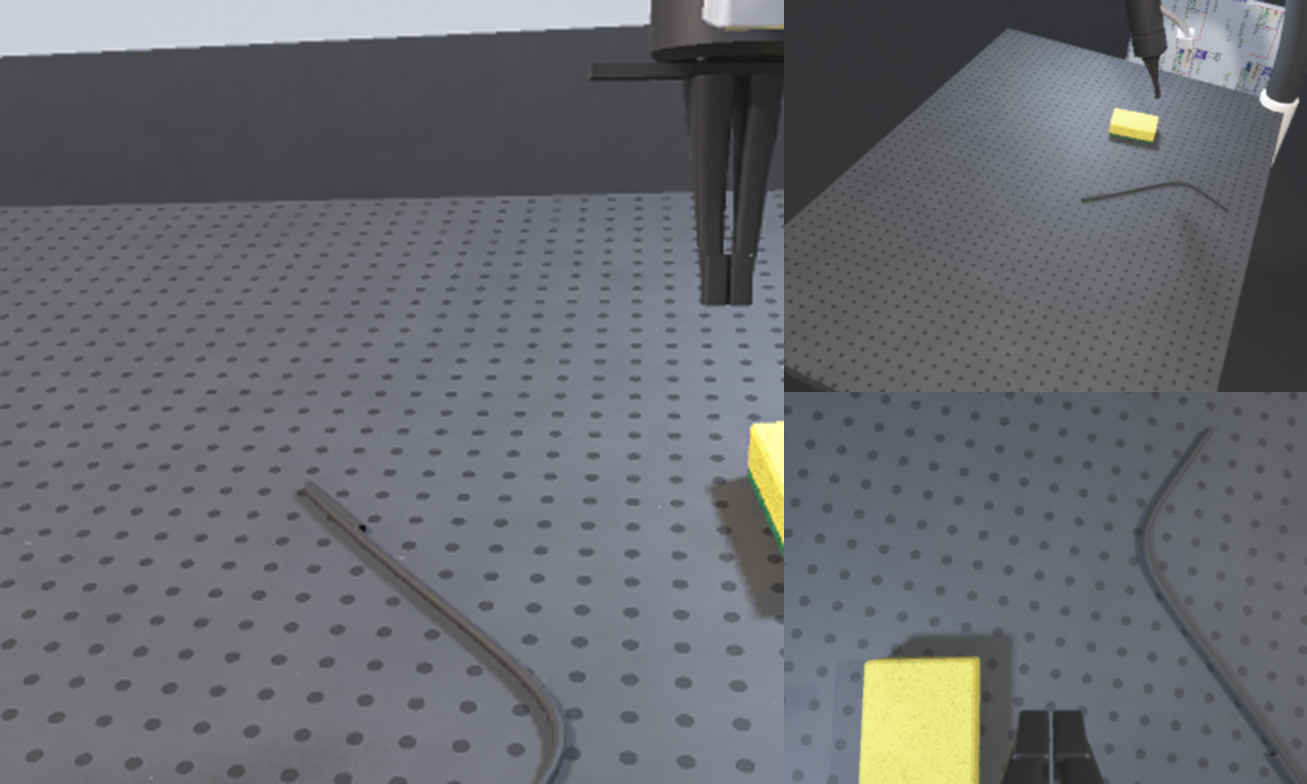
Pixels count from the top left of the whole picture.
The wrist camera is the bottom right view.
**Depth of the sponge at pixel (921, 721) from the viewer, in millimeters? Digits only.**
214

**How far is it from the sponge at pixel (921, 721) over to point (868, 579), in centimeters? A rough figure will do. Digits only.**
11

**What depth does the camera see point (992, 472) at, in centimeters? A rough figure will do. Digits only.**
27

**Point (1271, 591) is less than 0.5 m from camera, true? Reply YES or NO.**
YES

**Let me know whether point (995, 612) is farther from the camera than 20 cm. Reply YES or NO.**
YES

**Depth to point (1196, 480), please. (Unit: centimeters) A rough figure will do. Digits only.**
28

